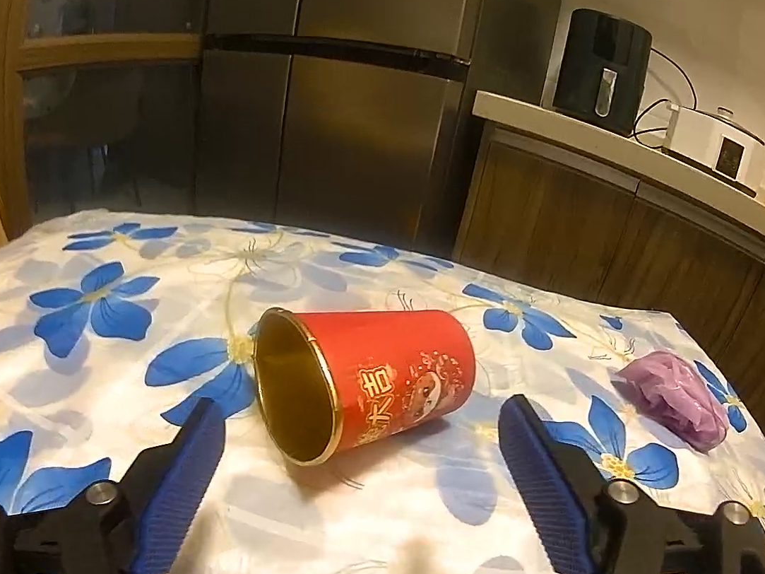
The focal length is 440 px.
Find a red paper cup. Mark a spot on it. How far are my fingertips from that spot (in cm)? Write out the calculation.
Where the fingertips would meet: pixel (358, 409), depth ≈ 13.1 cm
Red paper cup: pixel (369, 379), depth ≈ 15.4 cm
Ahead = object depth - fingertip depth = 15.4 - 13.1 = 2.3 cm
Right of the fingertips ≈ 0.4 cm
Down from the fingertips ≈ -0.5 cm
Straight-line distance = sqrt(ahead^2 + right^2 + down^2) = sqrt(2.3^2 + 0.4^2 + (-0.5)^2) = 2.4 cm
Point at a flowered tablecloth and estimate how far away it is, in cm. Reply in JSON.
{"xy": [9, 399], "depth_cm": 15.6}
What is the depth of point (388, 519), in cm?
16.0
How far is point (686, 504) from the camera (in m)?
0.171
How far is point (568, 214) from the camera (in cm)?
74.8
